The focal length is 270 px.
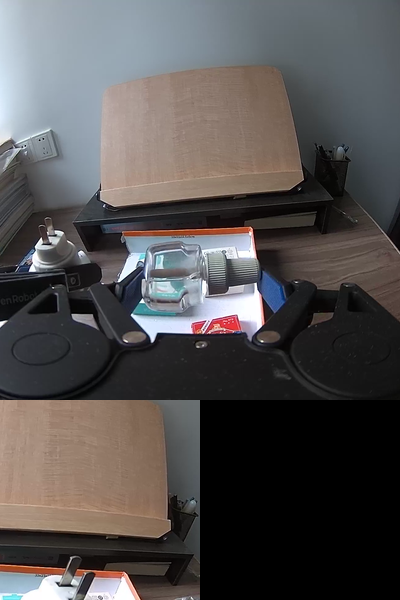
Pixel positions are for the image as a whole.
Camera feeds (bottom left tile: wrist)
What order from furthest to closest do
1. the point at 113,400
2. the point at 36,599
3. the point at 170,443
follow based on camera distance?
the point at 170,443 > the point at 113,400 > the point at 36,599

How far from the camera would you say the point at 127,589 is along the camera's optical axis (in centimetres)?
37.7

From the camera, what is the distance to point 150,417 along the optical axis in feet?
1.678

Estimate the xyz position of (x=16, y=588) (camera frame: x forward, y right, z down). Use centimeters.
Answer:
(34.2, -11.2, 11.9)

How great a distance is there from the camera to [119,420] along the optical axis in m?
0.475

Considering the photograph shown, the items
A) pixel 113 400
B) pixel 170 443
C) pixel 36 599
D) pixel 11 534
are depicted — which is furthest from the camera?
pixel 170 443

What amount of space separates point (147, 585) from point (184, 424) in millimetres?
384

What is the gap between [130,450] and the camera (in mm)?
476

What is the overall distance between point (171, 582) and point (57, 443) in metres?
0.328

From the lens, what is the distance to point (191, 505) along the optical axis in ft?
1.993

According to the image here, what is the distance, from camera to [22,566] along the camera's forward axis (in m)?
0.338

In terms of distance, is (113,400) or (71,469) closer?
(71,469)

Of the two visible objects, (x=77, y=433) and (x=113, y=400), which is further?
(x=113, y=400)

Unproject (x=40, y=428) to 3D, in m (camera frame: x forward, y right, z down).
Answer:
(0.405, -0.087, -0.113)

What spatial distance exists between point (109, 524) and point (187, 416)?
370mm

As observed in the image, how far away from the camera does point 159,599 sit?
444 mm

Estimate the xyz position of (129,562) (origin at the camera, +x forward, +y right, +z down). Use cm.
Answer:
(46.0, 5.3, 10.6)

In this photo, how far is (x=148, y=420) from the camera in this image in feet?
1.669

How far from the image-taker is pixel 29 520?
361mm

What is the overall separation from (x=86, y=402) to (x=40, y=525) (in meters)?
0.229

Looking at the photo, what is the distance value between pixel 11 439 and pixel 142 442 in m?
0.234

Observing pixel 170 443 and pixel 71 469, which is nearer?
pixel 71 469

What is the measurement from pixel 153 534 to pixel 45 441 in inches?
9.10
